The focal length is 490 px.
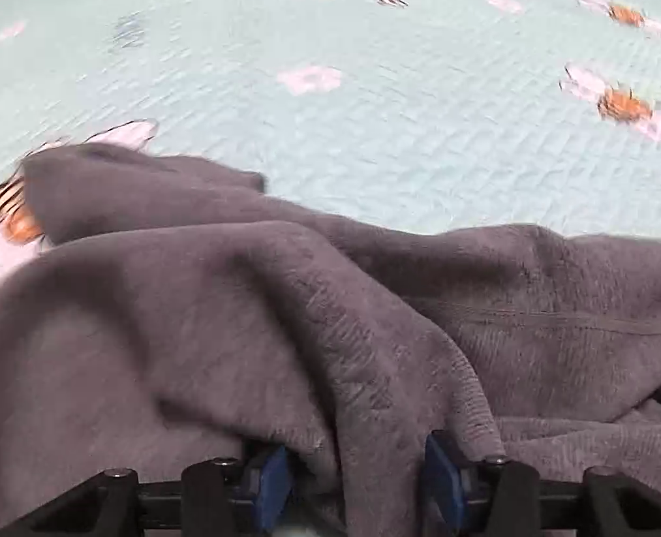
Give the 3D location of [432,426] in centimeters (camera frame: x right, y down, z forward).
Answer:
(3.0, 4.6, 13.5)

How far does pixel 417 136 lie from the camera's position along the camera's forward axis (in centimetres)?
33.5

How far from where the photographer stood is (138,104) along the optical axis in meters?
0.36

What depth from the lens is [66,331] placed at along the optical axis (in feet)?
0.45

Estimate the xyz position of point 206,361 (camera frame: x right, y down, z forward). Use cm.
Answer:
(-3.5, 2.6, 13.2)

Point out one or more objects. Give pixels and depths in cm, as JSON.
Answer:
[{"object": "grey sweater", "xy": [368, 325], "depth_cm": 13.3}, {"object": "bed", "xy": [368, 77], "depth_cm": 38.8}]

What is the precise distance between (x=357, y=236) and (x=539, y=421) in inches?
3.67

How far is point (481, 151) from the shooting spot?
0.33 metres

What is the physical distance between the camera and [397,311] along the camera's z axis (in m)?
0.14

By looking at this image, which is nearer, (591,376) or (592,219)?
(591,376)

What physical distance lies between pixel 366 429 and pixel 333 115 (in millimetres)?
272

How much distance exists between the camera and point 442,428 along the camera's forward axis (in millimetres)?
135

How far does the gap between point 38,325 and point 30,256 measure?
0.516 feet

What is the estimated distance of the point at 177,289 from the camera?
134mm

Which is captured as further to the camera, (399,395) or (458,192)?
(458,192)

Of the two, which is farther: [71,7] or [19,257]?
[71,7]

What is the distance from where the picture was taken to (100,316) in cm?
13.9

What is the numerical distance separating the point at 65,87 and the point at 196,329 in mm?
386
